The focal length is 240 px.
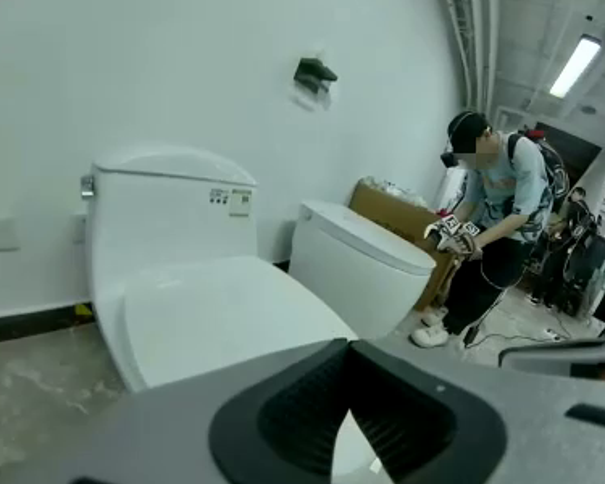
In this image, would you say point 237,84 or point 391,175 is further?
point 391,175

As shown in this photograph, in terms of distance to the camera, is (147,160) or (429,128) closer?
(147,160)

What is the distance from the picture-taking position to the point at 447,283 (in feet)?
4.859

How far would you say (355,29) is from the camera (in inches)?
37.53

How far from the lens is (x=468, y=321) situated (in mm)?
1160

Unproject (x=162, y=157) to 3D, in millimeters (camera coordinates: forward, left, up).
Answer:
(448, 283, 161)

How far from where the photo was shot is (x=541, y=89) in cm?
189.1

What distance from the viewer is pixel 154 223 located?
0.470 m

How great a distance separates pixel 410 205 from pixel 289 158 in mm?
859

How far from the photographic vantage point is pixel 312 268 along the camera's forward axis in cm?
114.2

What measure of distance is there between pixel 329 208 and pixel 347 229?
287 mm

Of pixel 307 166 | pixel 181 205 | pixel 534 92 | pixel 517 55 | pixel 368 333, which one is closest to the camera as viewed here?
pixel 181 205

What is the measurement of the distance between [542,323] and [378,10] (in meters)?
3.314

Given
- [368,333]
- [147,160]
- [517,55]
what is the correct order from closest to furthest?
[147,160], [368,333], [517,55]

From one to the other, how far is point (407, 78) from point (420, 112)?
0.577 meters

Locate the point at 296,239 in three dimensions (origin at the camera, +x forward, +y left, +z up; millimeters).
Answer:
(1190, 32, 12)

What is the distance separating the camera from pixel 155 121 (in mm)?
637

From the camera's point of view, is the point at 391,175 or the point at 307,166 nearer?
the point at 307,166

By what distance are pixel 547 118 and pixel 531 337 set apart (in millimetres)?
3491

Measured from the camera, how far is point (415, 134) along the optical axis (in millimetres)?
2127

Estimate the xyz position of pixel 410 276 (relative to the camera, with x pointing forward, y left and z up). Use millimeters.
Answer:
(892, -421, -143)

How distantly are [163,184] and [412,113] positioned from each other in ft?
7.074

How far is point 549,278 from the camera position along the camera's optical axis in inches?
84.13
